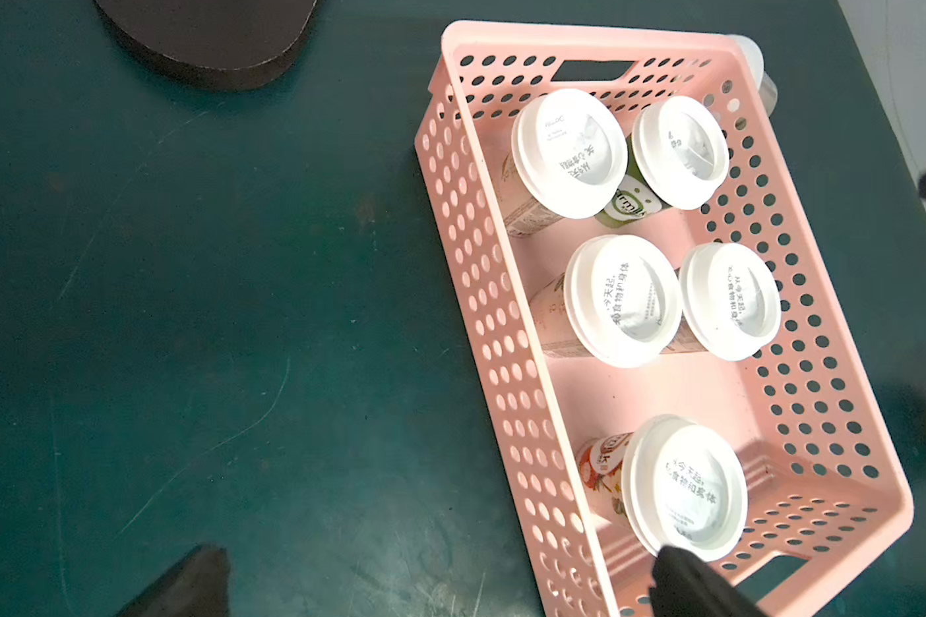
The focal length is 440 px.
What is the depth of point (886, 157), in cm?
53.9
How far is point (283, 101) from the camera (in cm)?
27.8
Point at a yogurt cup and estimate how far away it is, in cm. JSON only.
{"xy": [662, 476], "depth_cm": 22.6}
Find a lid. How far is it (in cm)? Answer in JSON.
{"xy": [680, 142], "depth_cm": 29.2}
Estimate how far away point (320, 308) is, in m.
0.261
